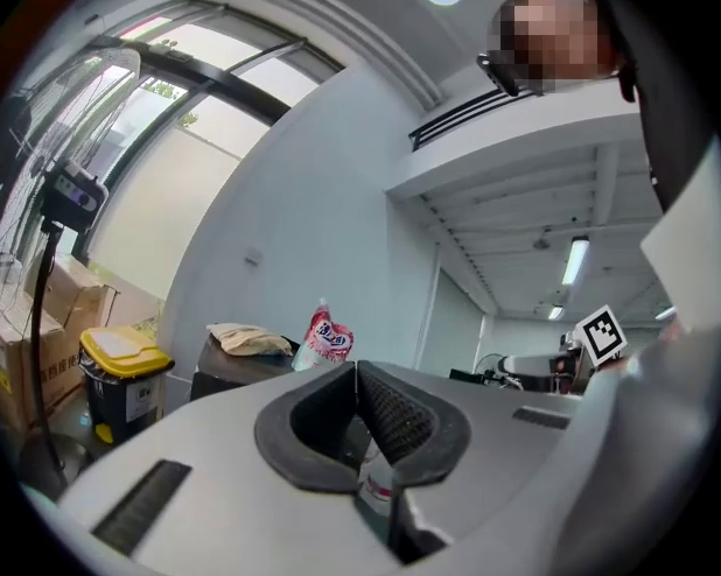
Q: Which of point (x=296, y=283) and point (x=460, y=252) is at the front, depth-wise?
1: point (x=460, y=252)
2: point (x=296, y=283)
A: 2
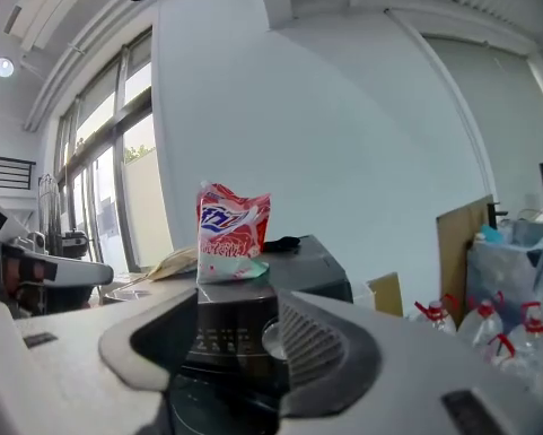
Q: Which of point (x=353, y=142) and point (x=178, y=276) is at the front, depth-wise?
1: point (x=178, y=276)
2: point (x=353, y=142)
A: 1
